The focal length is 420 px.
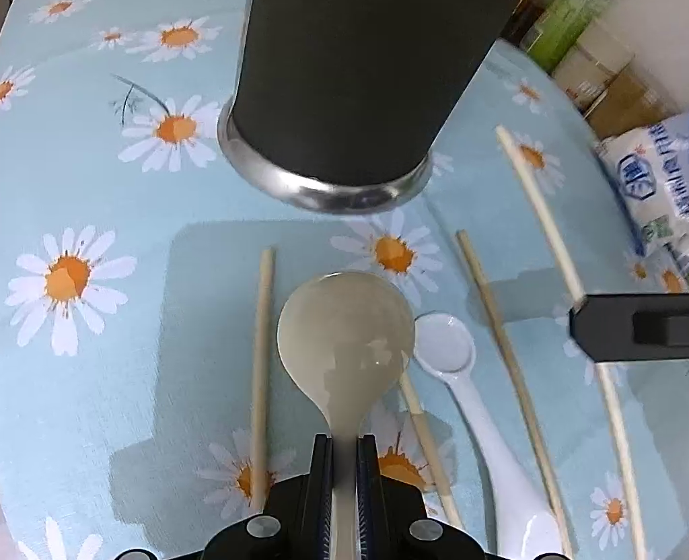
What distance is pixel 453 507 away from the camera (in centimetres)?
14.7

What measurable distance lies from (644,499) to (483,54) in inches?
9.87

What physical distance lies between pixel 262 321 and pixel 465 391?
92 mm

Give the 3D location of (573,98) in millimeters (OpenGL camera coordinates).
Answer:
(215, 183, -329)

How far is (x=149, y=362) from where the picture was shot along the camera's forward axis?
5.75 inches

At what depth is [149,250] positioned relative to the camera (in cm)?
16.8

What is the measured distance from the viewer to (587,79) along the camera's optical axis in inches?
12.12

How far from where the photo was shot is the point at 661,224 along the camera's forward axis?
26.2cm

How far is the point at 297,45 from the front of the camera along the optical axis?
0.14 metres

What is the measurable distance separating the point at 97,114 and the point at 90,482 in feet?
0.64

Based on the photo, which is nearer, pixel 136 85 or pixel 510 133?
pixel 136 85

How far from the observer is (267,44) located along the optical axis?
0.463ft

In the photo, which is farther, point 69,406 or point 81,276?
point 81,276

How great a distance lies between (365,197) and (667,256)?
280 millimetres

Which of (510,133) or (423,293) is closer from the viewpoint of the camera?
(423,293)

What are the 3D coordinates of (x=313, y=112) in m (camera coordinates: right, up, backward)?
(-0.012, 0.069, -0.160)

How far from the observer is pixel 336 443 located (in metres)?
0.12

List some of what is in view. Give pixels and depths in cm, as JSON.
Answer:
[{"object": "translucent cream plastic ladle", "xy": [341, 338], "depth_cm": 12.3}, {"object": "tall black steel-rimmed holder", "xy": [364, 30], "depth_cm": 12.4}]
